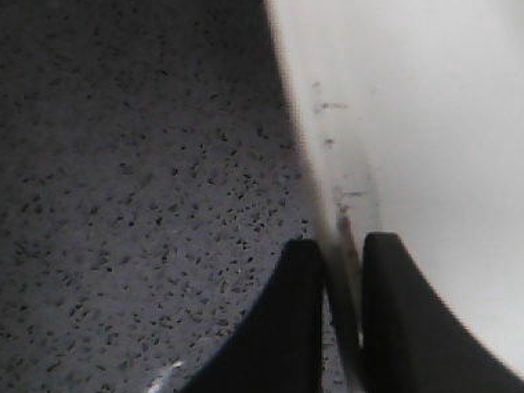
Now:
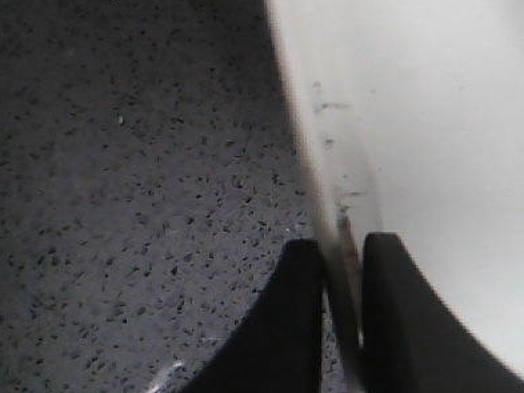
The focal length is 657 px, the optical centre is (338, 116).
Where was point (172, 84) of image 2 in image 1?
[166, 75]
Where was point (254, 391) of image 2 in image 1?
on the gripper
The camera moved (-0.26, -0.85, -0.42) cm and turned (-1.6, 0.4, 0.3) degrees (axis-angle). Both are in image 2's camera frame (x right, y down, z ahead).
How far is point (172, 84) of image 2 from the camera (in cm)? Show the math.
Same point in image 1: (166, 75)
Lens distortion: small
Without the rotation = (166, 75) rotated by (1.6, -0.4, -0.3) degrees = (160, 57)
Parallax in y = 57 - 84 = -27 px
Pixels from centre = 57 - 116 = -59 px
Depth = (focal length * move down - pixels from centre * move ahead) / parallax = (657 * (-0.85) - (-59) * (-0.42)) / (-27) = (-558.45 - 24.78) / (-27) = -583.23 / (-27) = 21.6 cm
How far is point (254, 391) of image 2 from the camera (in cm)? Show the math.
Same point in image 1: it moves with the camera, so can't triangulate
Depth: about 7.0 cm
